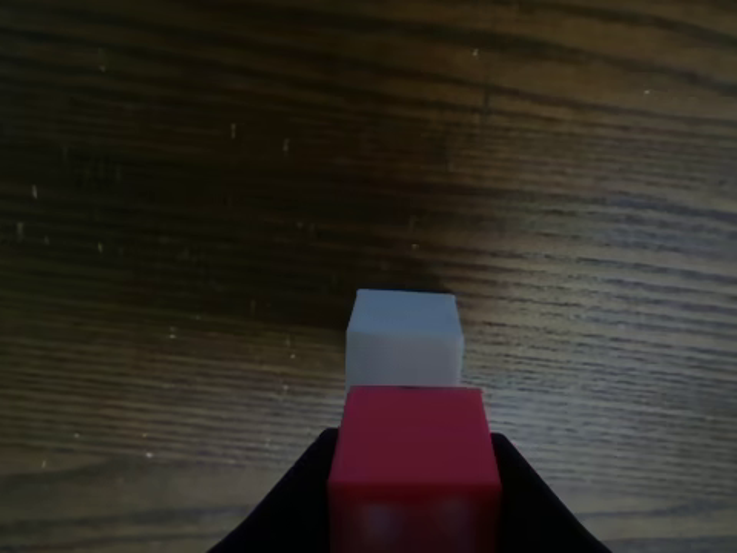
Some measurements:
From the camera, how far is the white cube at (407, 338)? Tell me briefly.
From where the picture was taken, the white cube at (407, 338) is about 11.1 cm away.
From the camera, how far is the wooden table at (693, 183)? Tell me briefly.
From where the picture was taken, the wooden table at (693, 183) is about 11.8 cm away.
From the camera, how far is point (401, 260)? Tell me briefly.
From where the picture was taken, point (401, 260) is about 13.0 cm away.
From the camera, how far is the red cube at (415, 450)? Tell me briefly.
From where the picture was taken, the red cube at (415, 450) is about 8.1 cm away.
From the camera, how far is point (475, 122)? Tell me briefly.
From where the picture was taken, point (475, 122) is about 11.8 cm away.
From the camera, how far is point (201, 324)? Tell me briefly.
From where the picture was taken, point (201, 324) is about 13.9 cm away.
